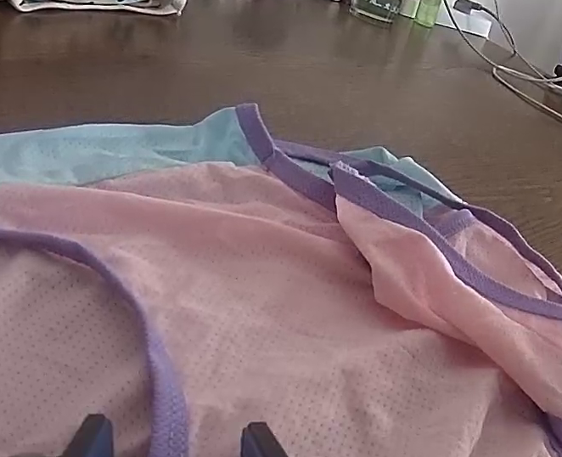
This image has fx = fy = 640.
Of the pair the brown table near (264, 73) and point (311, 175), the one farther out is the brown table near (264, 73).
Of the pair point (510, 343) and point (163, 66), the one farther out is point (163, 66).
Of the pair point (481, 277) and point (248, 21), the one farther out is point (248, 21).
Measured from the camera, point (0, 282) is 20.0cm away.
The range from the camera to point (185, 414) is 17.6cm.
